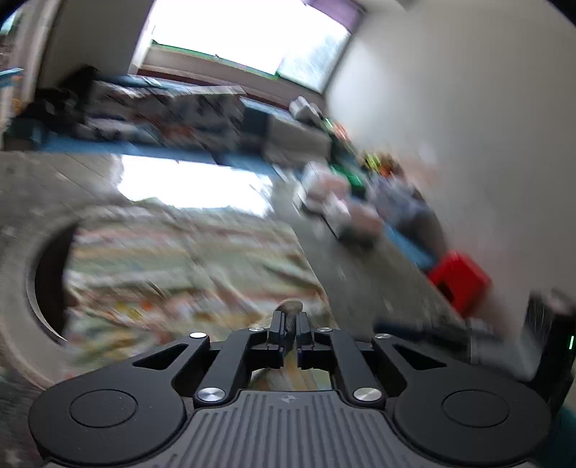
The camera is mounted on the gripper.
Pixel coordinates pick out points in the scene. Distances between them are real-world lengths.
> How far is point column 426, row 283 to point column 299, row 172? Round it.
about 1.6 m
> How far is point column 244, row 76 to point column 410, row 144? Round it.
about 1.7 m
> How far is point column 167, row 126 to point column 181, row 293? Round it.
about 1.7 m
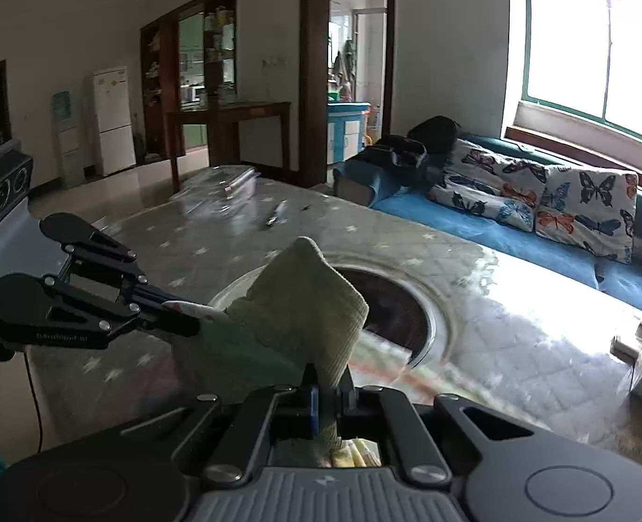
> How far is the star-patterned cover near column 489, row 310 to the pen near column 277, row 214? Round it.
about 0.5 m
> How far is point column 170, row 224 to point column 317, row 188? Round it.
about 2.2 m
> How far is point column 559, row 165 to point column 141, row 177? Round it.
about 4.1 m
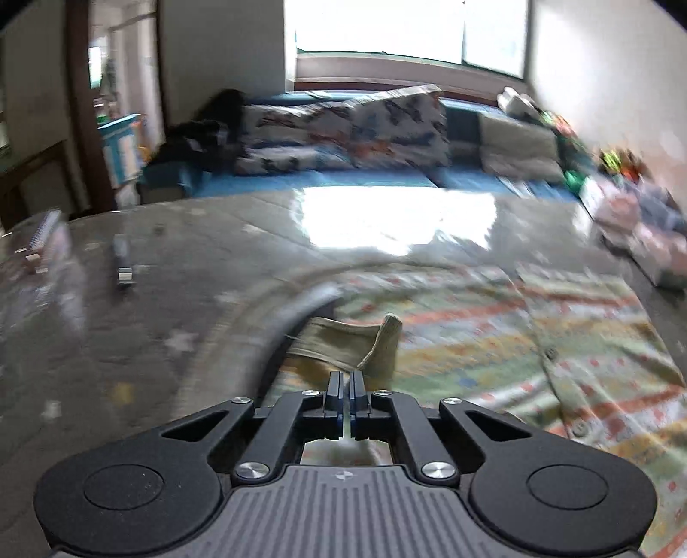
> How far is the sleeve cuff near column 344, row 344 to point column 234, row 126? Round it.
about 1.7 m
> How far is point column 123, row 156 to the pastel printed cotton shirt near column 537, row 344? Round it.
about 3.5 m
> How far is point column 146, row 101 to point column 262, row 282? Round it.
about 4.2 m
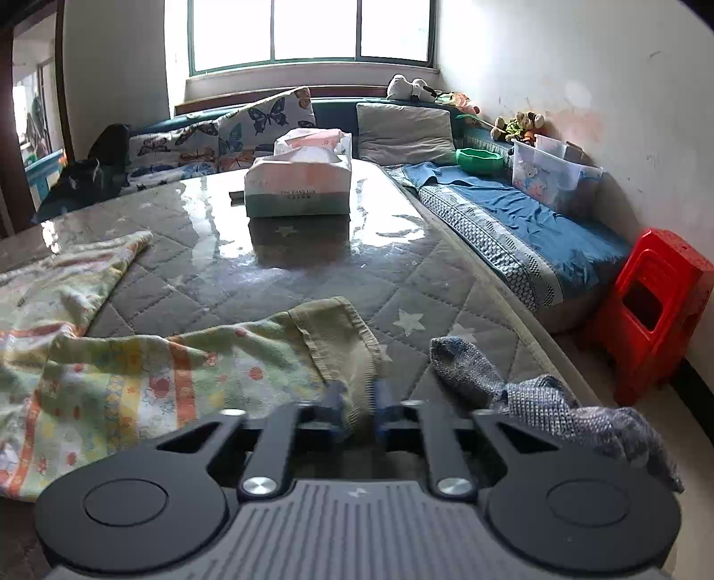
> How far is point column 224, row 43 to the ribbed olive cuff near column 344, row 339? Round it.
about 2.9 m
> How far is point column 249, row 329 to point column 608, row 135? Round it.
about 1.7 m
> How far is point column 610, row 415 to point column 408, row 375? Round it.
about 0.1 m
